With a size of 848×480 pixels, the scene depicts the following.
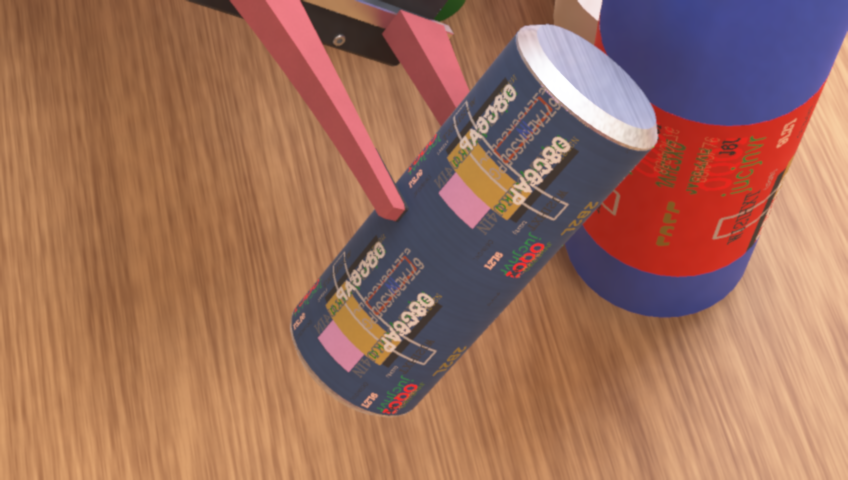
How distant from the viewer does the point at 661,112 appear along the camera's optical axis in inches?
19.50

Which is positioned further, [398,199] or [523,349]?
[523,349]

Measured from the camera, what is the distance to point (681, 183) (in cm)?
52.7

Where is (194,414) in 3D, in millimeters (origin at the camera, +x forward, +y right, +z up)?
(603, -101, -76)

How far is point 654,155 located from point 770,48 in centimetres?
7.8

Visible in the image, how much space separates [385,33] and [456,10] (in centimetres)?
18.9

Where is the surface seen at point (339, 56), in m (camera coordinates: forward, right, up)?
(0.698, -0.043, 0.093)

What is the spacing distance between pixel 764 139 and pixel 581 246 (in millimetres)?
132

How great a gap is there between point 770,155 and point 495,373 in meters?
0.165

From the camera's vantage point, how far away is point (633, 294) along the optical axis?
24.10 inches

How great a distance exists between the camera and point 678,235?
56.0 cm

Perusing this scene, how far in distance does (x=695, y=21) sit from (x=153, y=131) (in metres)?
0.319

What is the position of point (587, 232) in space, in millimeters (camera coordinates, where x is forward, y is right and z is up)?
(602, 72, 3)

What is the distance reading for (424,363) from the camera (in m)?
0.439

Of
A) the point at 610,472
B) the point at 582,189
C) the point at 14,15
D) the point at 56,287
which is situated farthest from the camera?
the point at 14,15

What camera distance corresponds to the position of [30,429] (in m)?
0.599

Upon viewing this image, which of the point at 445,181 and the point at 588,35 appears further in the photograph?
the point at 588,35

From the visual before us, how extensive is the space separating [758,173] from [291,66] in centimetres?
19.0

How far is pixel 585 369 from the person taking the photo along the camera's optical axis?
2.011ft

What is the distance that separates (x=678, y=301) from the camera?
612mm

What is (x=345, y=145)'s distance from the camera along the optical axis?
43.3 cm

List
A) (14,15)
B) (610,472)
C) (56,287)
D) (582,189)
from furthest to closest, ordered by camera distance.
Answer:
(14,15) > (56,287) > (610,472) > (582,189)
